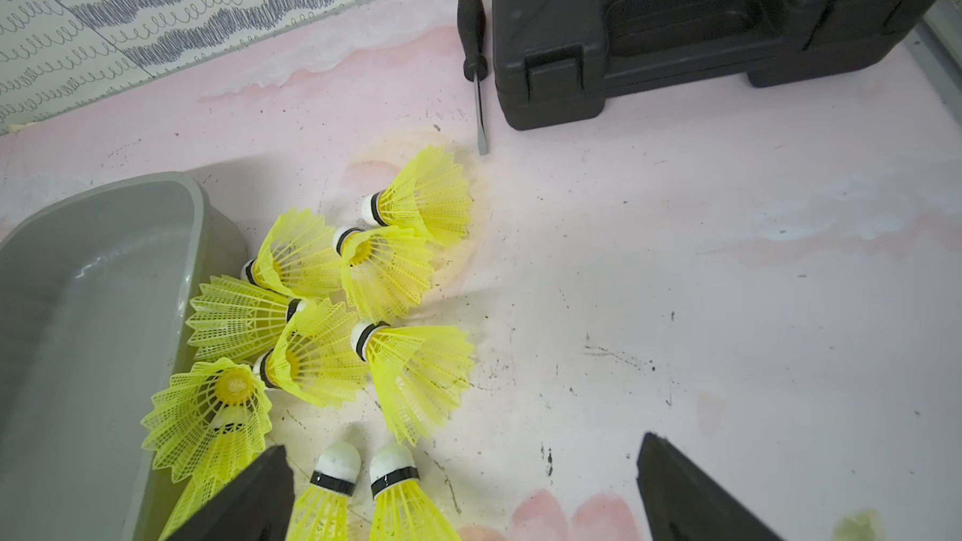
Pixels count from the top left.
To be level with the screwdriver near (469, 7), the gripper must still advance 12.0 inches.
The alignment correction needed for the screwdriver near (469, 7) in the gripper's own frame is 0.1 inches right and 5.1 inches up.
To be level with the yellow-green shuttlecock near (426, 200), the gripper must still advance 6.2 inches.
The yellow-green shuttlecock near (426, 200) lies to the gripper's left.
